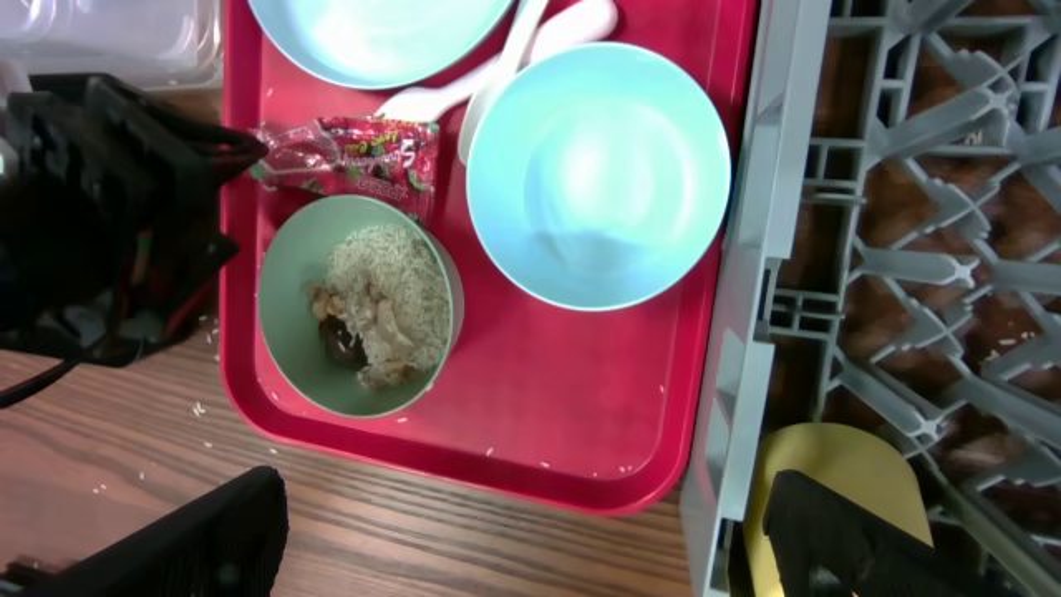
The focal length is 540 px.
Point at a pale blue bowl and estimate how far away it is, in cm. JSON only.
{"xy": [599, 160], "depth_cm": 28.5}
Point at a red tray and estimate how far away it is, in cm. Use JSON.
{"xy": [551, 422], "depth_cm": 31.1}
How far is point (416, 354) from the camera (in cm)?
30.6
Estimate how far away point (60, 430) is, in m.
0.424
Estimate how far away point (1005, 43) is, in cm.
22.8
